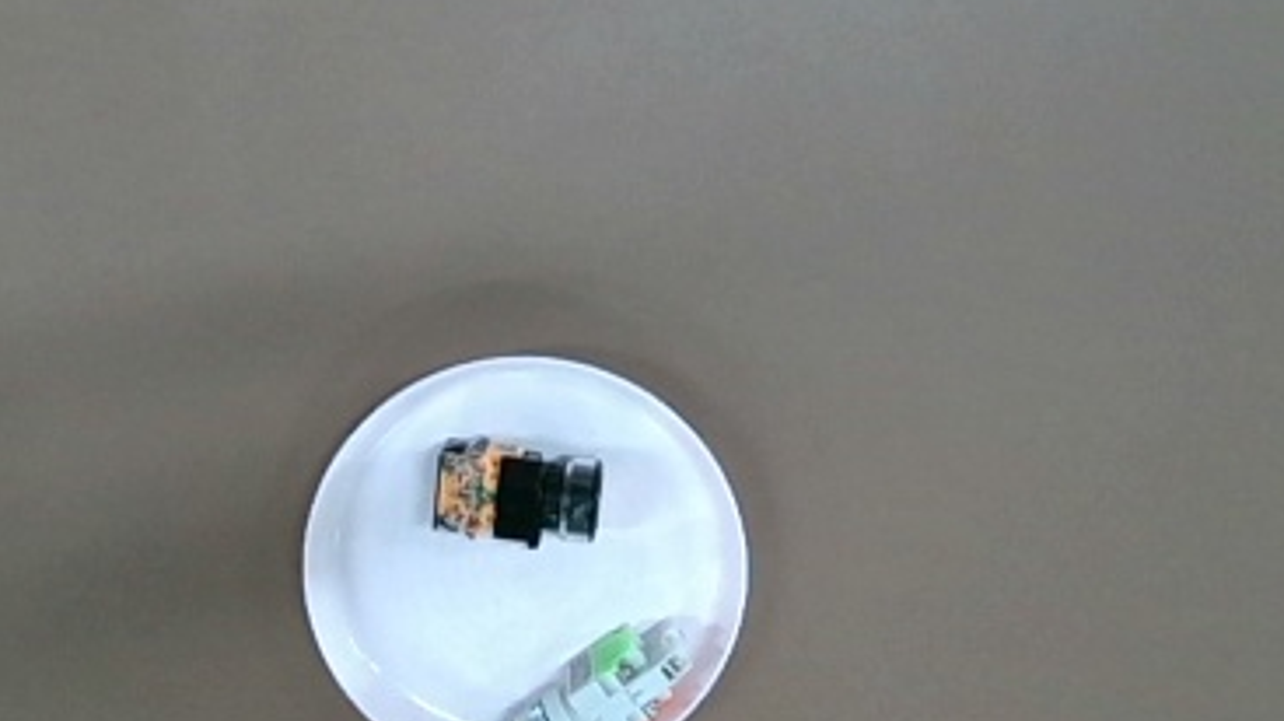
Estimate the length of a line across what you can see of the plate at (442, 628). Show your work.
True size: about 18.4 cm
Opposite edges: (306, 570), (746, 570)
Size in pixels = 746 - 306 = 440 px
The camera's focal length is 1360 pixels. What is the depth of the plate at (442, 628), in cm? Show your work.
Distance = focal length * true size / size in pixels = 1360 * 18.4 / 440 = 56.9 cm
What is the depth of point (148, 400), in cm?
56.9
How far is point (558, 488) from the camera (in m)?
0.54
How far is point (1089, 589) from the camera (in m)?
0.58
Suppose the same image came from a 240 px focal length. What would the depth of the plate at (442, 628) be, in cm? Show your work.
Distance = focal length * true size / size in pixels = 240 * 18.4 / 440 = 10.0 cm
